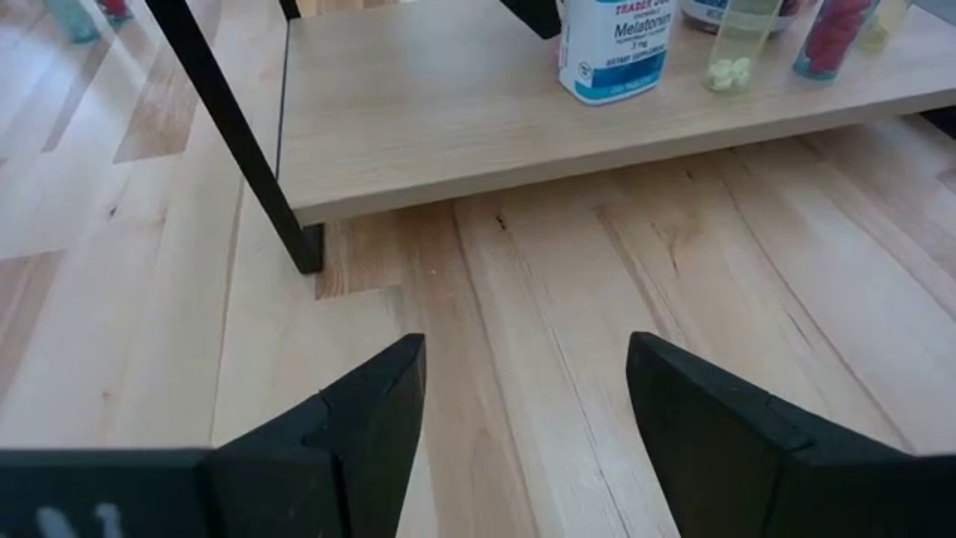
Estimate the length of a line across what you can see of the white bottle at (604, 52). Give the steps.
Real size ≈ 5.4 cm
Edge pixels: (560, 52), (665, 52)
Apparent size = 665 − 560 = 105 px
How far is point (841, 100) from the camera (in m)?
0.26
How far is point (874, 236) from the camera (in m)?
0.26
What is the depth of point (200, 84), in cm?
17.0
